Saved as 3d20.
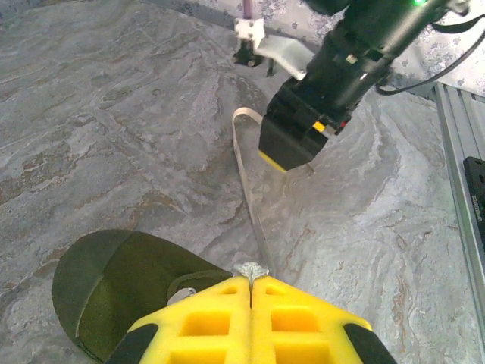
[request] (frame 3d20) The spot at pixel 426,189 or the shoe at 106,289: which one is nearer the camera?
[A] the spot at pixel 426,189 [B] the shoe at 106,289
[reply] [B] the shoe at 106,289
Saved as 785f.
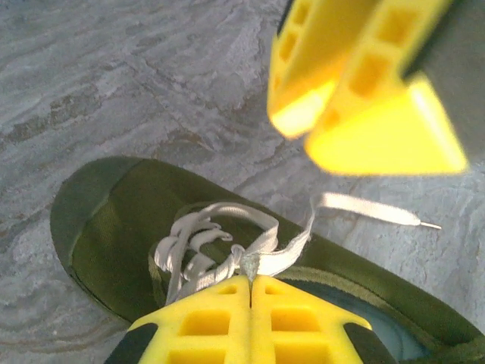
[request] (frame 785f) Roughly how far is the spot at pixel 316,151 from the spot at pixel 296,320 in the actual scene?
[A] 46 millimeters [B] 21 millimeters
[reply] [A] 46 millimeters
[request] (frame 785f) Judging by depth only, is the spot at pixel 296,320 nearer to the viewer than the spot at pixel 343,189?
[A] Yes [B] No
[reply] [A] Yes
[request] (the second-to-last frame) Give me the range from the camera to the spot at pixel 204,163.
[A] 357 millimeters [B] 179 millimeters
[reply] [A] 357 millimeters
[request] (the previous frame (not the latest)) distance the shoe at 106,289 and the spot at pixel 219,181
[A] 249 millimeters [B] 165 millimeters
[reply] [B] 165 millimeters
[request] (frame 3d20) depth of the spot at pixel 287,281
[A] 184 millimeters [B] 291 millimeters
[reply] [B] 291 millimeters
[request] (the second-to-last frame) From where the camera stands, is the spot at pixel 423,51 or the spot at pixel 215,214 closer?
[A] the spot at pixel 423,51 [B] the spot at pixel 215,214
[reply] [B] the spot at pixel 215,214
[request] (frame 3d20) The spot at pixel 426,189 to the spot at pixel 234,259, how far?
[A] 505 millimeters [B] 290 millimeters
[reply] [B] 290 millimeters
